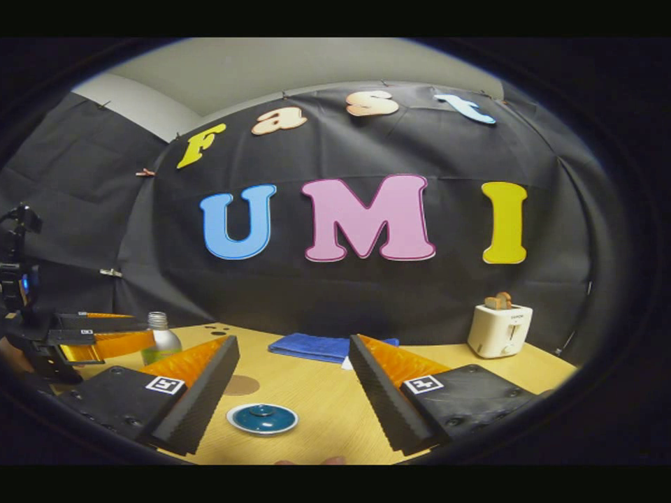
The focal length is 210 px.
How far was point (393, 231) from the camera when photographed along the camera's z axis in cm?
53.0

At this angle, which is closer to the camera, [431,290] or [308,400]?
[308,400]

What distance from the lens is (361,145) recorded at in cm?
53.5

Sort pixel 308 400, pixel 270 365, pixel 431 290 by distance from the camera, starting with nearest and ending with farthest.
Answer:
pixel 308 400 → pixel 270 365 → pixel 431 290

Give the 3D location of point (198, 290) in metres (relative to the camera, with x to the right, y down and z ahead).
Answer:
(-0.534, 0.172, 0.696)

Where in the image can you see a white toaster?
(500,330)

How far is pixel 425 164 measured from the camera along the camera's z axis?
1.620ft

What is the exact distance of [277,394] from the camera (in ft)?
0.944

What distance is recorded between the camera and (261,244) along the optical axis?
2.052 ft

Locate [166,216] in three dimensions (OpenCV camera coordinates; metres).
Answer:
(-0.669, -0.182, 0.637)

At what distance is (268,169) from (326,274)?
1.360 ft

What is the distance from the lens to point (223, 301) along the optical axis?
0.679 m

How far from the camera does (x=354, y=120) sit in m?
0.538

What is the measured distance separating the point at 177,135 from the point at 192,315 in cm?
104.0

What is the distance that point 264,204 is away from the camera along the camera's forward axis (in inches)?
24.15

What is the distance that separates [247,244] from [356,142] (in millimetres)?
501

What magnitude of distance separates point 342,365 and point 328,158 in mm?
624

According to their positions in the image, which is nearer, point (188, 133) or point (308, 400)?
point (308, 400)
